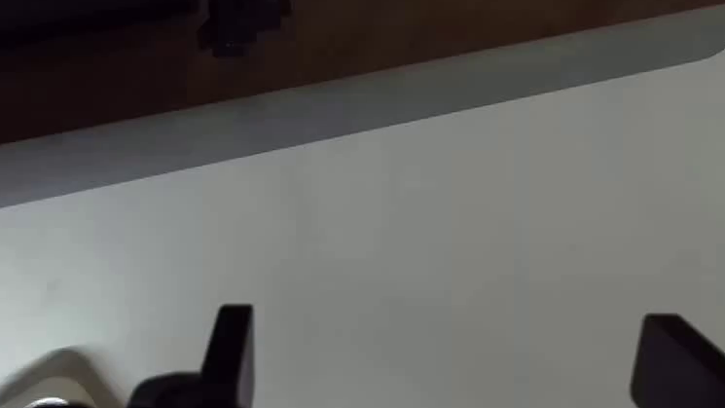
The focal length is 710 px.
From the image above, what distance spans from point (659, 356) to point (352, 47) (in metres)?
1.039

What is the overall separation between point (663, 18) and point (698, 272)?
0.191 m

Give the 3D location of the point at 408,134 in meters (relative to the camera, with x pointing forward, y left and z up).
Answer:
(0.475, -0.029, 0.045)

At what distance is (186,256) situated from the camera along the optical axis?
1.446 feet

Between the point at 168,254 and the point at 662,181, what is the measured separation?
35.7cm

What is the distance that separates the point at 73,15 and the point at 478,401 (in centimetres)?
37.1

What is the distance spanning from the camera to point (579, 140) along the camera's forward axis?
0.514 metres

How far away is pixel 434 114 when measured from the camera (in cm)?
47.9

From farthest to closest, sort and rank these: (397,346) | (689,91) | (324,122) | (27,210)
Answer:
(689,91)
(397,346)
(324,122)
(27,210)

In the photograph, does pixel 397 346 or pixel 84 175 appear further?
pixel 397 346

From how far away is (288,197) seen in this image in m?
0.456

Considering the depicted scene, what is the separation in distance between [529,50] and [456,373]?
0.230m

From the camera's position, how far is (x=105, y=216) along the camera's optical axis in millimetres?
422

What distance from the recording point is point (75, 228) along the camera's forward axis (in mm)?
418

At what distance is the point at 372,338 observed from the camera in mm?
489

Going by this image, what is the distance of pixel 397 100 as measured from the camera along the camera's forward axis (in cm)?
47.0

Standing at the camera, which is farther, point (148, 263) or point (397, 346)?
point (397, 346)

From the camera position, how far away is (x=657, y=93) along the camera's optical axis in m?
0.526

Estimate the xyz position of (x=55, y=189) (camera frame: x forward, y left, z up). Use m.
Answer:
(0.412, 0.181, 0.009)

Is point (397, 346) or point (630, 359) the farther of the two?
point (630, 359)

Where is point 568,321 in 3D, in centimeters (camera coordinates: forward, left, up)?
(53.5, -15.2, -8.8)

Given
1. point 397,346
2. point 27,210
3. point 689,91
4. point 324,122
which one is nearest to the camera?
point 27,210

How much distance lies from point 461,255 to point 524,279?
54mm
